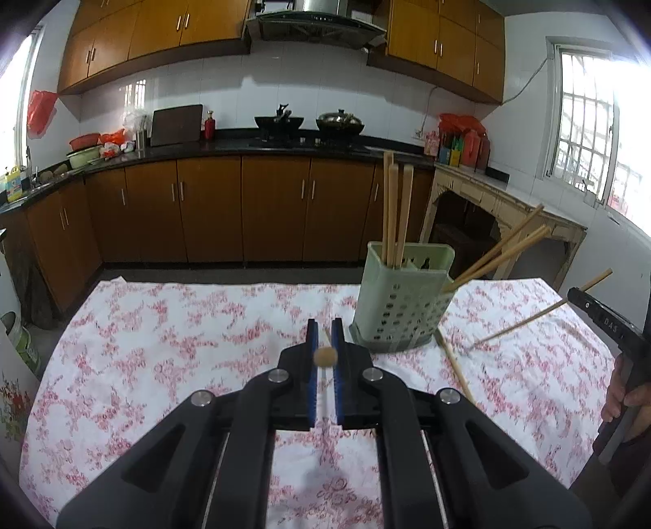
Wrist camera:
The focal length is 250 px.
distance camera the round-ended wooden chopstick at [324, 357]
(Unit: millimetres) The camera is 114 mm from the round-ended wooden chopstick at [324, 357].
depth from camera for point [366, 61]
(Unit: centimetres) It's 144.3 cm away.
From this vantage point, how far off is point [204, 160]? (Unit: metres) It's about 1.169 m away.
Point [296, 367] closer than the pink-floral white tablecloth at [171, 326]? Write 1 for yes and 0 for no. 1
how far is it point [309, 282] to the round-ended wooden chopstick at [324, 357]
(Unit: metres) I get 1.441 m.
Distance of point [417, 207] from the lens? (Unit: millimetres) I'd estimate 1559 mm.
